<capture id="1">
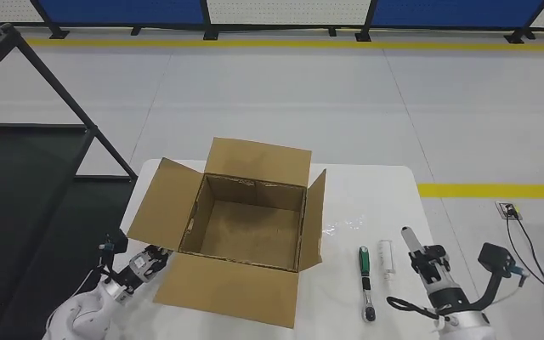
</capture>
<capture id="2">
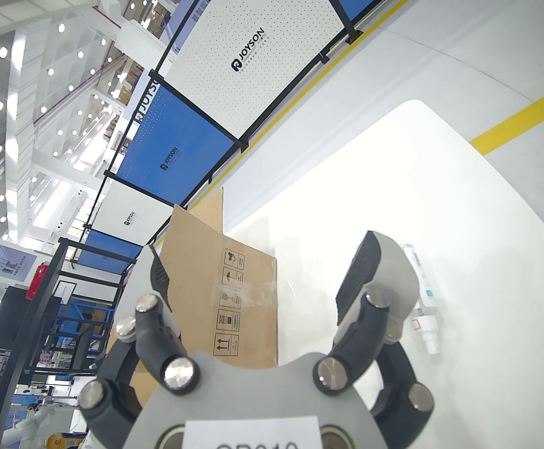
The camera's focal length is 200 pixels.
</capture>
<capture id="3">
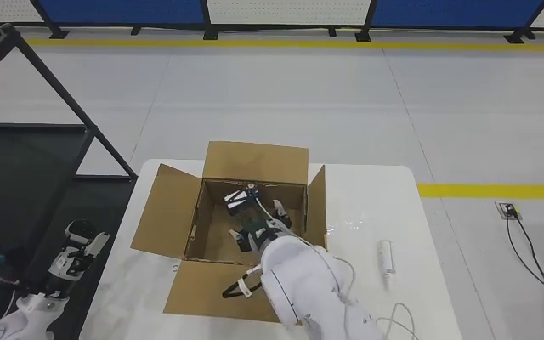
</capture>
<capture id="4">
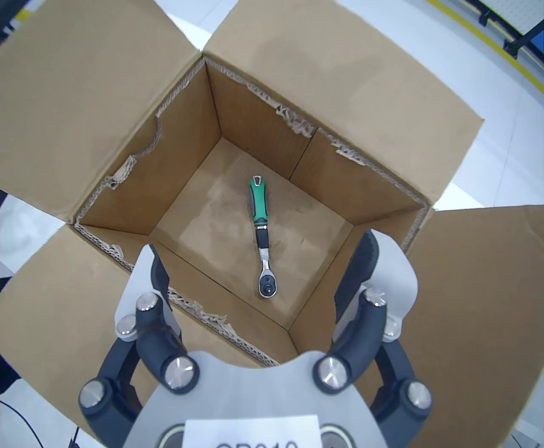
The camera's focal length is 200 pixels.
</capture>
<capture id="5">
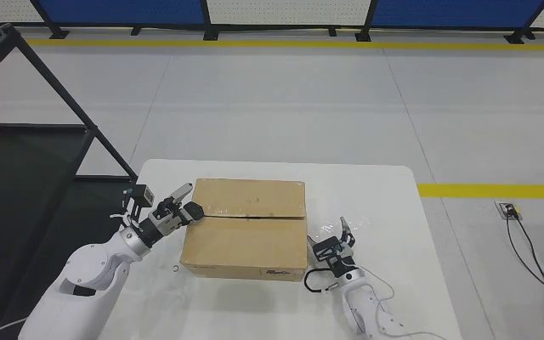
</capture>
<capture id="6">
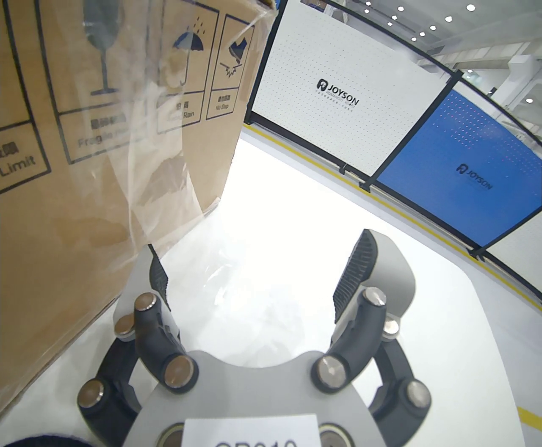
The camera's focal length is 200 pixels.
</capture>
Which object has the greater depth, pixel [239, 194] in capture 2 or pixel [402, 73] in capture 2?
Pixel [239, 194] in capture 2
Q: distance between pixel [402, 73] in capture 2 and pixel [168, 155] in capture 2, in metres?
About 2.579 m
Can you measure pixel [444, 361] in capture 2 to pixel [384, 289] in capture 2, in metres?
About 0.266 m
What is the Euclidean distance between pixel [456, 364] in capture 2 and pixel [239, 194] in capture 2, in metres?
About 2.077 m
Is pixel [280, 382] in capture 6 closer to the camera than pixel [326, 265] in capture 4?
Yes
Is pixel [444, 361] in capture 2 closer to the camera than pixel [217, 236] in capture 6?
No
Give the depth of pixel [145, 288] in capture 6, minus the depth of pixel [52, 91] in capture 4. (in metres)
-0.073 m
